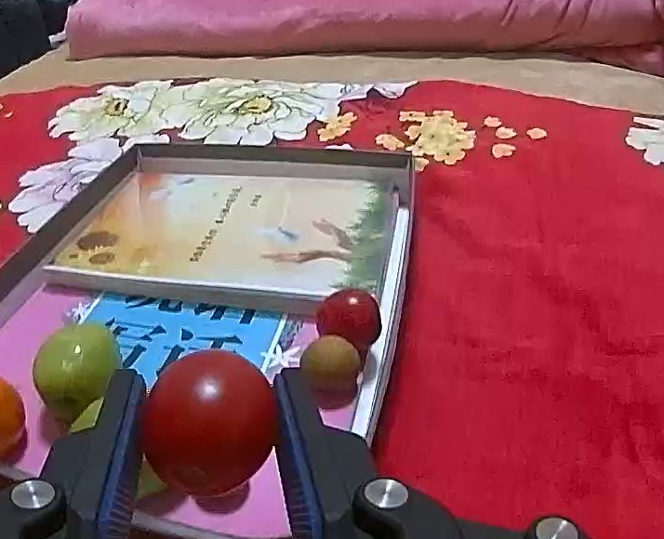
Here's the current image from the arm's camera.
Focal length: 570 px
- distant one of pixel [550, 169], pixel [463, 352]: pixel [550, 169]
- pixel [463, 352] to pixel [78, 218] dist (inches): 10.7
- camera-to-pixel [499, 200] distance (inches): 15.1
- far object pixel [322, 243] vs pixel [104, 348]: pixel [322, 243]
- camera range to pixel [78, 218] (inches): 14.7
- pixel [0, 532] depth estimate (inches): 2.5
